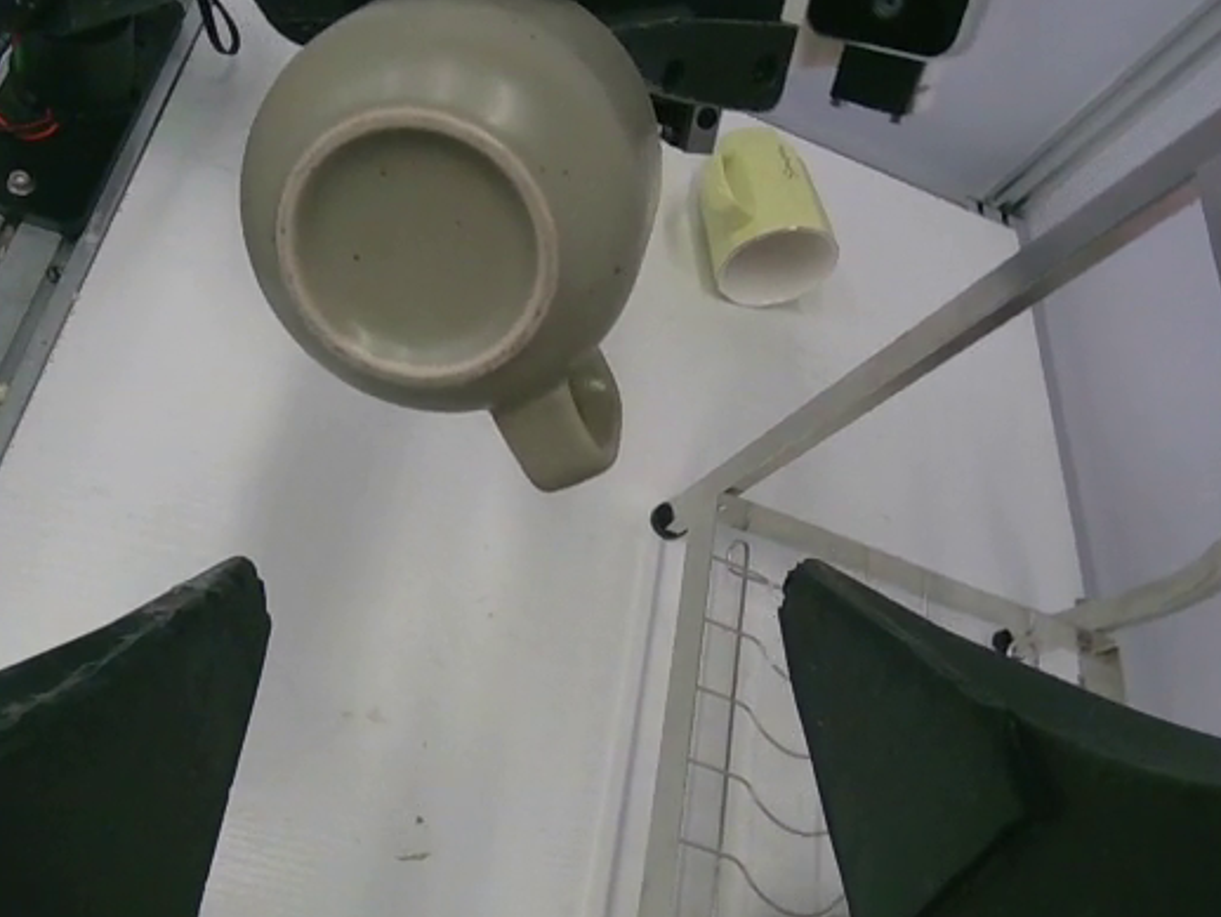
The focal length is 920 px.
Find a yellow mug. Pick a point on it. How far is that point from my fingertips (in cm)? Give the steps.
Where the fingertips would meet: at (525, 582), depth ≈ 14.9 cm
Yellow mug: at (774, 248), depth ≈ 63.9 cm
Forward = object depth - fingertip depth = 63.9 - 14.9 = 49.0 cm
Right of the fingertips ≈ 16.9 cm
Down from the fingertips ≈ -17.4 cm
Straight-line distance = sqrt(forward^2 + right^2 + down^2) = sqrt(49.0^2 + 16.9^2 + (-17.4)^2) = 54.7 cm
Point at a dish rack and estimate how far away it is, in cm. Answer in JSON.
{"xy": [736, 833], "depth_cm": 49.0}
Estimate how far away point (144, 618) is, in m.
0.11
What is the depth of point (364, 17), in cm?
12.9
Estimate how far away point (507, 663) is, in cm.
48.6
